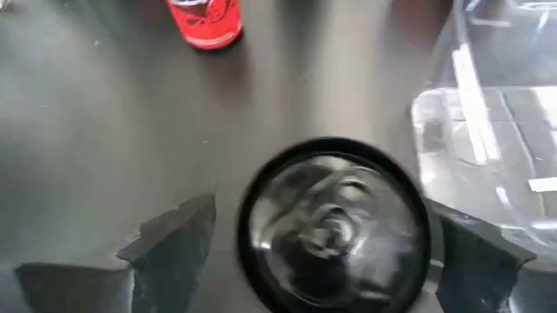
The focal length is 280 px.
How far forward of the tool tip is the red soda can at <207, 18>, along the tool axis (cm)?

The remaining forward travel before the fingers are even with the red soda can at <207, 18> is 19.5 cm.

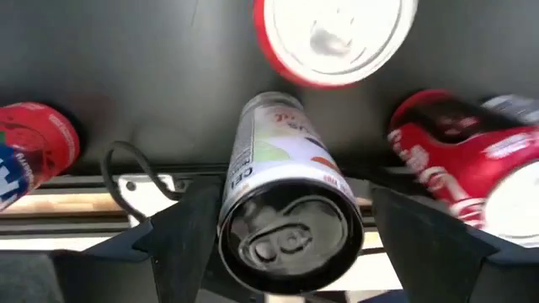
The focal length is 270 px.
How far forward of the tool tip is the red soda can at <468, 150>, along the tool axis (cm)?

The remaining forward travel before the fingers are even with the red soda can at <468, 150> is 4.6 cm.

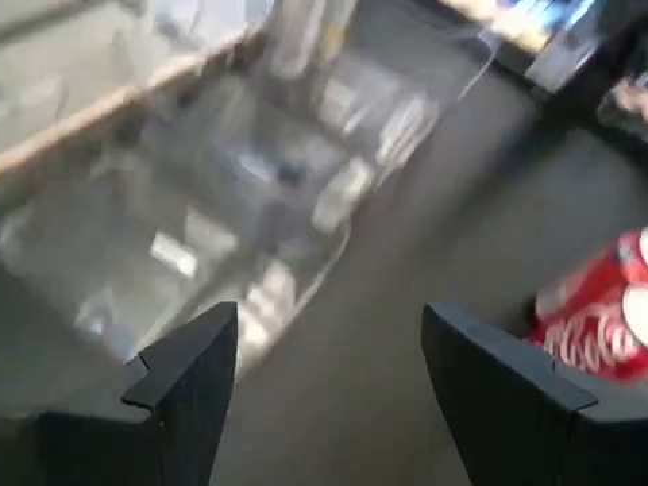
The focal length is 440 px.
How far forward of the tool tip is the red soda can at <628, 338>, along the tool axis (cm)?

The remaining forward travel before the fingers are even with the red soda can at <628, 338> is 15.5 cm.

